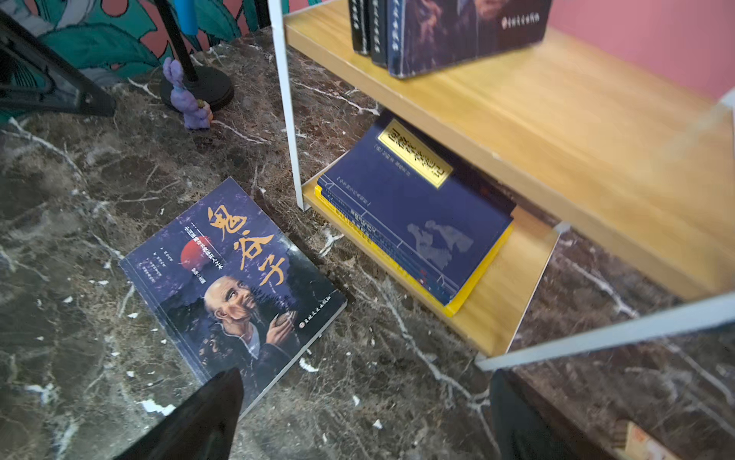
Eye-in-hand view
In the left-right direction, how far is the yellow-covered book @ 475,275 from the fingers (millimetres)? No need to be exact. right: 121 mm
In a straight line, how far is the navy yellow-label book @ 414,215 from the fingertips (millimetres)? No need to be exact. 205 mm
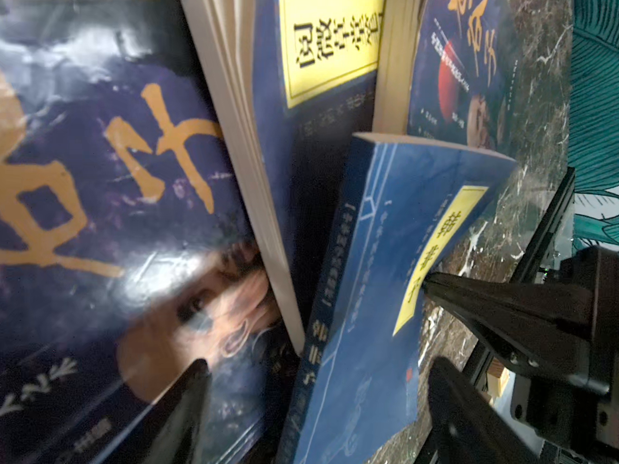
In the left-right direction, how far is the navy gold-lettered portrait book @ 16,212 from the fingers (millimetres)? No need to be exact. left: 62 mm
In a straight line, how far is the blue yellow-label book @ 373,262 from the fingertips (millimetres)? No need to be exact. 39 mm
